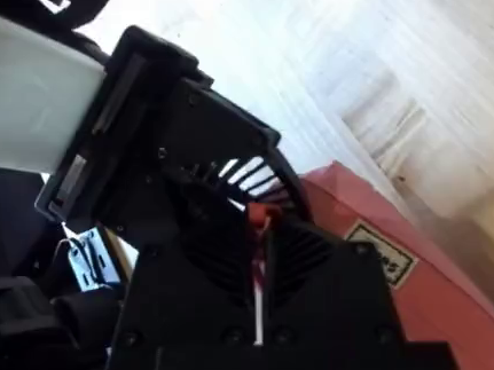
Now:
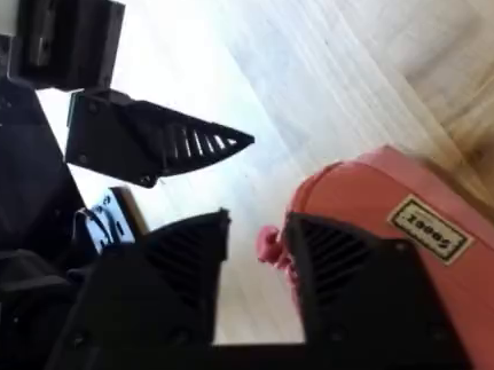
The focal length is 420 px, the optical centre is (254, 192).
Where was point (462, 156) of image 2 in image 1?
[389, 182]
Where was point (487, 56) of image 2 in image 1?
[402, 103]
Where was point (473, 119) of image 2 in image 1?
[394, 152]
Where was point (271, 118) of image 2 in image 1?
hidden
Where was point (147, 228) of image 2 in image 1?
[128, 263]
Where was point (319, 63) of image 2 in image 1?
[276, 110]
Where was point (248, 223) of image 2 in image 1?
hidden
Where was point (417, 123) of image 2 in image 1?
[354, 156]
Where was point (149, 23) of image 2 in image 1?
hidden
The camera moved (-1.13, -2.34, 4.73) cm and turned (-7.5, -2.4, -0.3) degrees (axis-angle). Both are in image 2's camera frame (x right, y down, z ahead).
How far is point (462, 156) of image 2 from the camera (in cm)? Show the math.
Same point in image 1: (389, 182)
Lens distortion: small
Without the rotation = (389, 182) rotated by (7.5, 2.4, 0.3) degrees = (411, 127)
Shift in x = 411 - 462 = -51 px
Pixels from centre = 411 - 254 = 157 px
Depth = (focal length × move right - pixels from centre × move ahead) / shift = (420 × (-1.13) - 157 × 4.73) / (-51) = (-474.6 - 742.61) / (-51) = -1217.21 / (-51) = 23.9 cm
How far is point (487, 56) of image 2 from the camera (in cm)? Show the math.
Same point in image 1: (402, 103)
Lens distortion: small
Without the rotation = (402, 103) rotated by (7.5, 2.4, 0.3) degrees = (429, 42)
Shift in x = 429 - 487 = -58 px
Pixels from centre = 429 - 254 = 175 px
Depth = (focal length × move right - pixels from centre × move ahead) / shift = (420 × (-1.13) - 175 × 4.73) / (-58) = (-474.6 - 827.75) / (-58) = -1302.35 / (-58) = 22.5 cm
